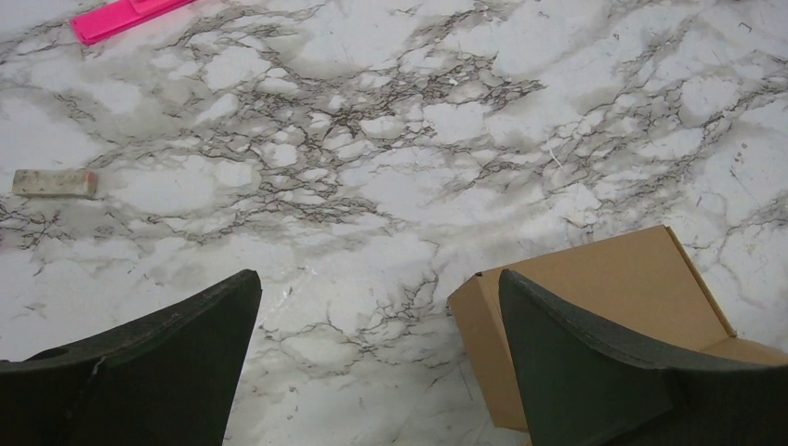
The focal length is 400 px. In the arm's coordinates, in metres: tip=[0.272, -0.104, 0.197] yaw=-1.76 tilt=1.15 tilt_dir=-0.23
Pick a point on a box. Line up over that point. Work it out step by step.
Box: pixel (627, 276)
Where the gripper would land: (368, 313)
Error right in the picture ~ 0.181 m
Error up in the picture ~ 0.020 m
Picture right, in the arm's axes = (cos(yaw), sin(yaw)) = (cos(-1.76), sin(-1.76)) = (-0.188, -0.982)
Picture up, in the arm's axes = (-sin(yaw), cos(yaw)) = (0.982, -0.188)
Move = error right * picture right + error up * picture up = 0.181 * (-0.188, -0.982) + 0.020 * (0.982, -0.188) = (-0.014, -0.182) m
Goal = tip + move = (0.272, -0.104) + (-0.014, -0.182) = (0.258, -0.286) m
Length of the move = sqrt((-0.014)**2 + (-0.182)**2) = 0.183 m
Lined up to begin with (within 0.02 m)? 0.183 >= 0.02, so no
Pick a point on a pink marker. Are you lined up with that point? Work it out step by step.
Pink marker: pixel (108, 20)
Where the gripper would land: (368, 313)
Error right in the picture ~ -0.236 m
Error up in the picture ~ 0.254 m
Picture right, in the arm's axes = (cos(yaw), sin(yaw)) = (cos(-1.76), sin(-1.76)) = (-0.188, -0.982)
Picture up, in the arm's axes = (-sin(yaw), cos(yaw)) = (0.982, -0.188)
Move = error right * picture right + error up * picture up = -0.236 * (-0.188, -0.982) + 0.254 * (0.982, -0.188) = (0.294, 0.184) m
Goal = tip + move = (0.272, -0.104) + (0.294, 0.184) = (0.566, 0.080) m
Length of the move = sqrt(0.294**2 + 0.184**2) = 0.347 m
Lined up (within 0.02 m)? 0.347 >= 0.02, so no
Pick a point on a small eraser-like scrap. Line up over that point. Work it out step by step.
Small eraser-like scrap: pixel (36, 183)
Where the gripper would land: (368, 313)
Error right in the picture ~ -0.265 m
Error up in the picture ~ 0.100 m
Picture right, in the arm's axes = (cos(yaw), sin(yaw)) = (cos(-1.76), sin(-1.76)) = (-0.188, -0.982)
Picture up, in the arm's axes = (-sin(yaw), cos(yaw)) = (0.982, -0.188)
Move = error right * picture right + error up * picture up = -0.265 * (-0.188, -0.982) + 0.100 * (0.982, -0.188) = (0.148, 0.241) m
Goal = tip + move = (0.272, -0.104) + (0.148, 0.241) = (0.420, 0.137) m
Length of the move = sqrt(0.148**2 + 0.241**2) = 0.283 m
Lined up to begin with (within 0.02 m)? 0.283 >= 0.02, so no
